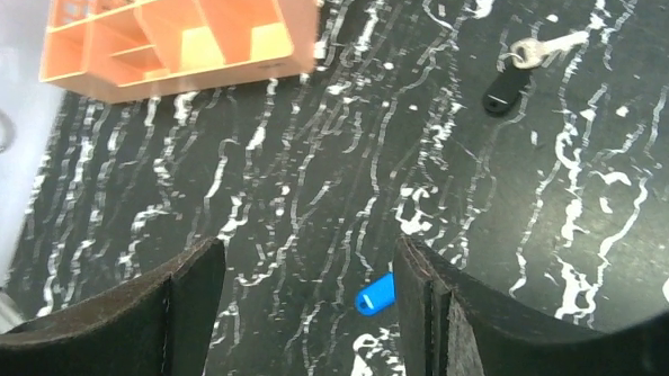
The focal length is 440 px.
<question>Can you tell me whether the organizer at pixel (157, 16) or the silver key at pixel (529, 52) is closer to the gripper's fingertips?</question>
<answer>silver key</answer>
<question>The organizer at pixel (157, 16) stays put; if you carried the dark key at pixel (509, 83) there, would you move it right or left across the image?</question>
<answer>left</answer>
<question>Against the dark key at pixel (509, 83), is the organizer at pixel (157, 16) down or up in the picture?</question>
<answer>up</answer>
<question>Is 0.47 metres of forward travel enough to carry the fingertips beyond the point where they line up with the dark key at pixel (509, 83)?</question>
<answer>yep</answer>
